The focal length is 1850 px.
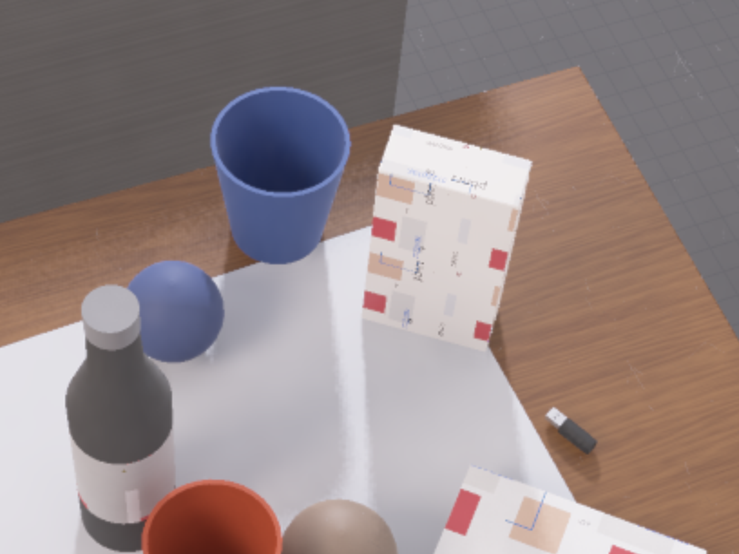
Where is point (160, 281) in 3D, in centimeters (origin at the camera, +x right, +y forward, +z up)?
(-13.3, 118.7, -0.3)

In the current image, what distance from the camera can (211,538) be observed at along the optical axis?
111.8cm

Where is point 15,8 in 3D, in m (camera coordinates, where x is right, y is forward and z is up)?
(-0.296, 1.573, 0.225)

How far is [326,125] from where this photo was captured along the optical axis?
1.25m

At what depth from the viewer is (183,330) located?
1.18 metres

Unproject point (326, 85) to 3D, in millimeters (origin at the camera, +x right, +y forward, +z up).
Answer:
(-41, 1823, 186)

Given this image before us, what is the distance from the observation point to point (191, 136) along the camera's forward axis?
1805 millimetres

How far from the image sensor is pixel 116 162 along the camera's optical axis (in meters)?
1.79

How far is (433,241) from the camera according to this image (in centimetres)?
116.6

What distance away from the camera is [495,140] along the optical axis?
1.36m

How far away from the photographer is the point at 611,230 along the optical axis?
1317 millimetres

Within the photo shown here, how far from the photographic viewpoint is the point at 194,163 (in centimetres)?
184.3
